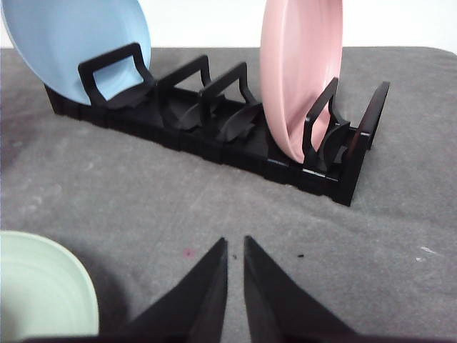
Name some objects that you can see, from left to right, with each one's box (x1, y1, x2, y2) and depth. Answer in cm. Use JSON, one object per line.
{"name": "light blue plate", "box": [1, 0, 151, 104], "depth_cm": 39.5}
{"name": "black dish rack", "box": [45, 43, 389, 206], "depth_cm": 40.2}
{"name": "pink plate", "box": [260, 0, 343, 163], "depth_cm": 34.3}

